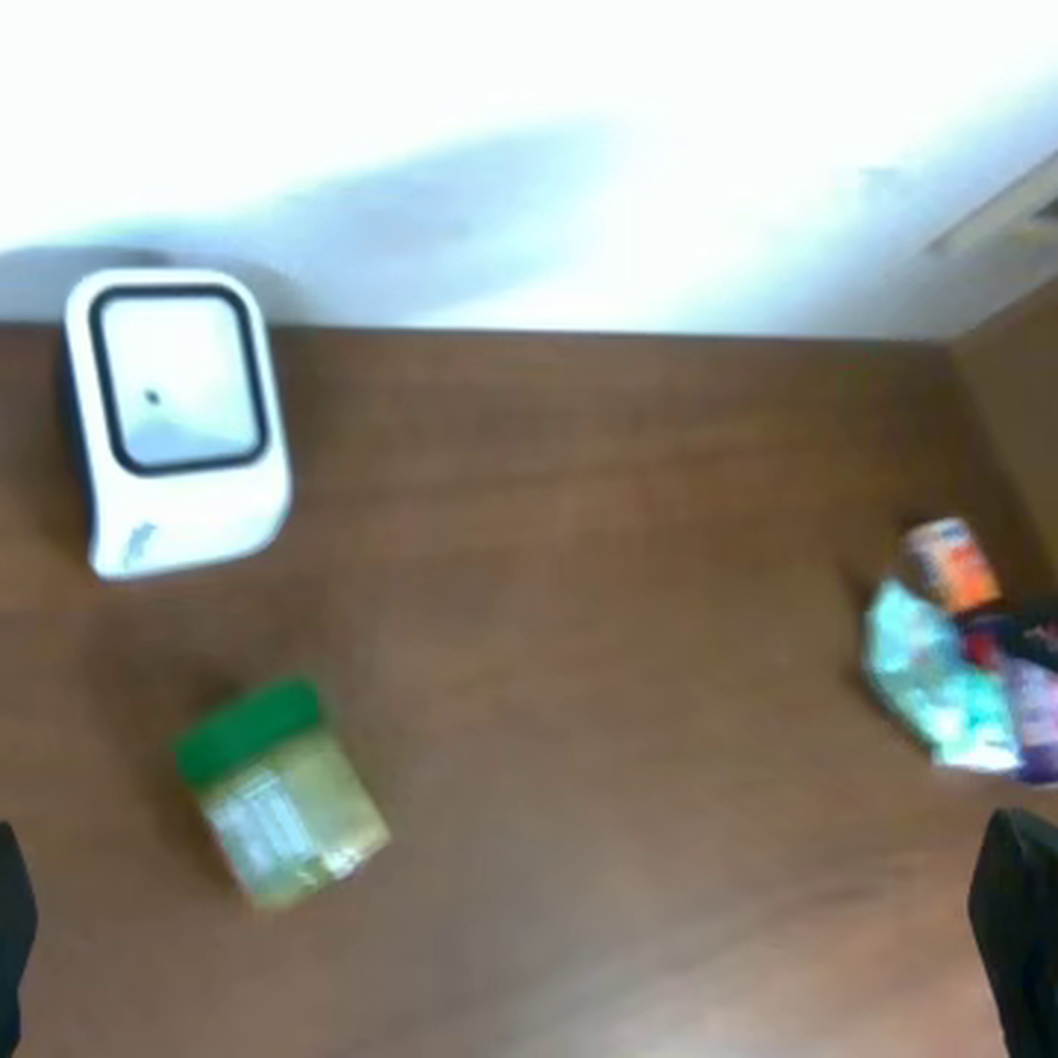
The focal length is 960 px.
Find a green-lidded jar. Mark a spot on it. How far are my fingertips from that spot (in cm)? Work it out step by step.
Where the fingertips would meet: at (498, 869), depth: about 9.5 cm
Green-lidded jar: at (286, 806), depth: about 38.6 cm
Ahead = object depth - fingertip depth = 38.6 - 9.5 = 29.1 cm
Right of the fingertips: about -8.9 cm
Down from the fingertips: about 7.8 cm
Total distance = sqrt(ahead^2 + right^2 + down^2) = sqrt(29.1^2 + (-8.9)^2 + 7.8^2) = 31.4 cm
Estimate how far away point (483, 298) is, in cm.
59.9
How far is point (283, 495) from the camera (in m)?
0.453
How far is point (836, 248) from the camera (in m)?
0.683
